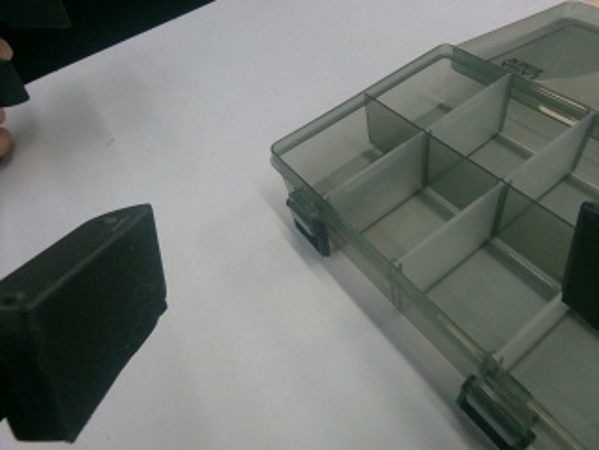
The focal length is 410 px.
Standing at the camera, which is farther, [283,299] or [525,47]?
[525,47]

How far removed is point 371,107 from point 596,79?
0.156 metres

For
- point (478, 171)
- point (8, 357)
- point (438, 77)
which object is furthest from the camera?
point (438, 77)

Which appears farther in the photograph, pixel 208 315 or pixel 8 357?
pixel 208 315

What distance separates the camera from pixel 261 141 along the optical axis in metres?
0.285

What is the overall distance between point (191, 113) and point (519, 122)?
9.29 inches

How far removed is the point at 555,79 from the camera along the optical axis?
0.255m

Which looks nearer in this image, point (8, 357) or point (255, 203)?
point (8, 357)

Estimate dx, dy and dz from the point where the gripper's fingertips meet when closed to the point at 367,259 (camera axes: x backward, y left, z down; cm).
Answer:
(-5.7, -1.0, 0.6)

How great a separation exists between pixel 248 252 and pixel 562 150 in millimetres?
168

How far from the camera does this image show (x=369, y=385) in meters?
0.169

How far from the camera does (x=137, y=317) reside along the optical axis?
79 mm

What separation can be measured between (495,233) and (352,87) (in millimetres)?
161

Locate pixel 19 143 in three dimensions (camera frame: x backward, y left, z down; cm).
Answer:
(-35.0, 22.8, -6.7)

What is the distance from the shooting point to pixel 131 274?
0.078 metres

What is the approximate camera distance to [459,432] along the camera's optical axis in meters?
0.150

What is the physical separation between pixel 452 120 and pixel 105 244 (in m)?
0.183

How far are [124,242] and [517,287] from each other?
171mm

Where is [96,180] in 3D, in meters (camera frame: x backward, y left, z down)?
(-0.297, 0.142, -0.031)

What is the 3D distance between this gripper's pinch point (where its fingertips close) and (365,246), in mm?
56

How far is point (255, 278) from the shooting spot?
8.52 inches

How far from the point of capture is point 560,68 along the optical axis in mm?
260

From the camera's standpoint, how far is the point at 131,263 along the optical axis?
78 mm

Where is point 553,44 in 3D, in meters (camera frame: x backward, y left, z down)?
(-0.276, -0.182, -0.130)

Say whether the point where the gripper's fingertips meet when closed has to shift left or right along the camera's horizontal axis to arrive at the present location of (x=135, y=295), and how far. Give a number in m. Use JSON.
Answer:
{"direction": "left", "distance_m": 0.049}

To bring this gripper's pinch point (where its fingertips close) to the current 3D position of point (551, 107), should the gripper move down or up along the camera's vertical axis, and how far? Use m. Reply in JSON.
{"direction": "up", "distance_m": 0.069}

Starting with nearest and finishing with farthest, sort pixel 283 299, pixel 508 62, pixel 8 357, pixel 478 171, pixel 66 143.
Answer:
1. pixel 8 357
2. pixel 478 171
3. pixel 283 299
4. pixel 508 62
5. pixel 66 143
